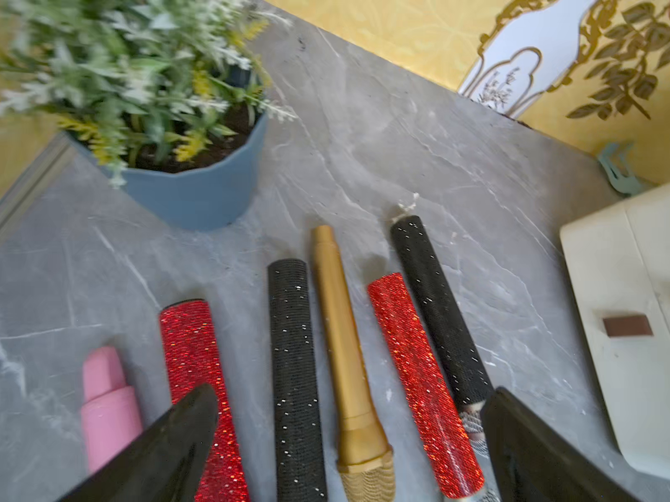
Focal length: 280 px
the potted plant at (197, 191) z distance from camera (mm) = 209
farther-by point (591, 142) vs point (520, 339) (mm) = 157
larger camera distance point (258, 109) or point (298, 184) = point (298, 184)
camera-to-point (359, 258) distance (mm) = 328
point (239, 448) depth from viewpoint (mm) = 247
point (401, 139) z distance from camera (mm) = 401
